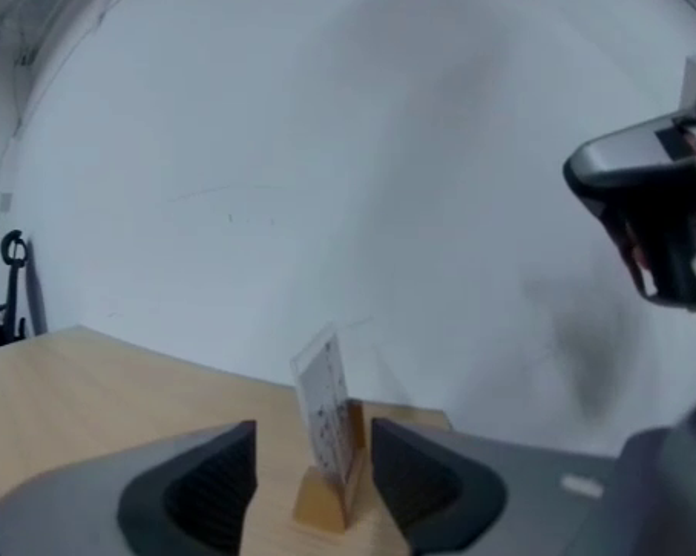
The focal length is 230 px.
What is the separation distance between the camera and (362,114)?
0.943ft

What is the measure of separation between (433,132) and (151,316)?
0.58m

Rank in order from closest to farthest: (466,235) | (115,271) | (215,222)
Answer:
(466,235) < (215,222) < (115,271)

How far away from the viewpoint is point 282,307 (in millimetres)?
324

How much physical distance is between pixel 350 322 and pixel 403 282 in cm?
8.8

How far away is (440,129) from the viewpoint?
0.906ft

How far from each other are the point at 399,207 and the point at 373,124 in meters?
0.12

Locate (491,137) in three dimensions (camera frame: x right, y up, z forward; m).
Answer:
(0.189, 0.184, 0.267)

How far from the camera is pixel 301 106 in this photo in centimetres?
29.7

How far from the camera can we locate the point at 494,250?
0.28 meters

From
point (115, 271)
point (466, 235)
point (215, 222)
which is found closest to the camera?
point (466, 235)

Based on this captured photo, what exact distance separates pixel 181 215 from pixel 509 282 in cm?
50.9

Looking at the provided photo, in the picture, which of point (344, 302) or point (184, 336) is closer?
point (344, 302)

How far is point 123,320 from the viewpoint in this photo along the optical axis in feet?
1.28

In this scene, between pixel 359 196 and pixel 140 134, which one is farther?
pixel 140 134

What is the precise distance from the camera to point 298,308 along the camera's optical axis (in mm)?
322

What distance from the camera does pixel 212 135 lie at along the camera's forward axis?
318 millimetres

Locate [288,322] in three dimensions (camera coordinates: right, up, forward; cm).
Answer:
(-8.5, -6.4, 32.5)

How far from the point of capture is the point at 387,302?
12.02 inches

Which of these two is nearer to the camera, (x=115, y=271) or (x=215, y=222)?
(x=215, y=222)

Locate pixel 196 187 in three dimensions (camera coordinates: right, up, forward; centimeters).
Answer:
(-24.4, 16.0, 32.9)

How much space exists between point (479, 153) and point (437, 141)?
5.4 cm

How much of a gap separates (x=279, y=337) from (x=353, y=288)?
5.25 inches
